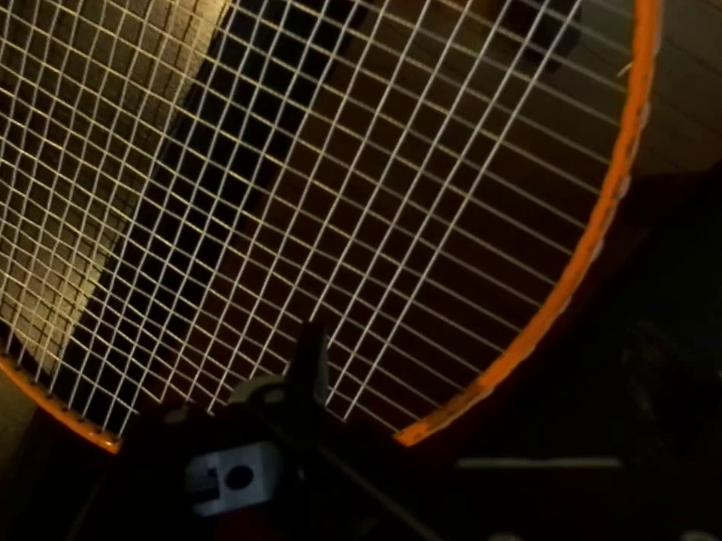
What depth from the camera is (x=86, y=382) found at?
0.834 feet

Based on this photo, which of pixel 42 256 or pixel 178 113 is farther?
pixel 42 256

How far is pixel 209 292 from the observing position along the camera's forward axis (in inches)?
8.70

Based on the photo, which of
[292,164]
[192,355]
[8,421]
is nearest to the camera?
[292,164]

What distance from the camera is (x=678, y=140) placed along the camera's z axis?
0.797m

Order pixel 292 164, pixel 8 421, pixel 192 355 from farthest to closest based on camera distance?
pixel 8 421 > pixel 192 355 > pixel 292 164

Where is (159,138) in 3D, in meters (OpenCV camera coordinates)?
(-0.077, -0.051, 0.215)

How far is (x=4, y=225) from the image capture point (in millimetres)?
255

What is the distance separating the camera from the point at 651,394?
0.143 m

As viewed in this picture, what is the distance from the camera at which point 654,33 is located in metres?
0.139

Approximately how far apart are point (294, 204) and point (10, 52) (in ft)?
0.471

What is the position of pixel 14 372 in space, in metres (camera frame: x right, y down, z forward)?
(-0.158, 0.047, 0.257)

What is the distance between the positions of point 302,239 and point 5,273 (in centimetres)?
15.5

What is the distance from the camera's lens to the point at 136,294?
23.6 cm

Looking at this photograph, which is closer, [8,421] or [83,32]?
[83,32]

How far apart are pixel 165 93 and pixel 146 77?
0.010 meters

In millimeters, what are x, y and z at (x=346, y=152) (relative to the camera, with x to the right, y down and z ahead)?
(-5, -41, 190)

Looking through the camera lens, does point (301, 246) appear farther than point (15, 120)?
No

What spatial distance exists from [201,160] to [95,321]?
0.304ft

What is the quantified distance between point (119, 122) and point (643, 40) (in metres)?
0.187

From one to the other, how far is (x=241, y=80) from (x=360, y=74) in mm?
46

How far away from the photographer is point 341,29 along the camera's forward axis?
0.595 feet

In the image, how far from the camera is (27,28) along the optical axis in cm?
23.0
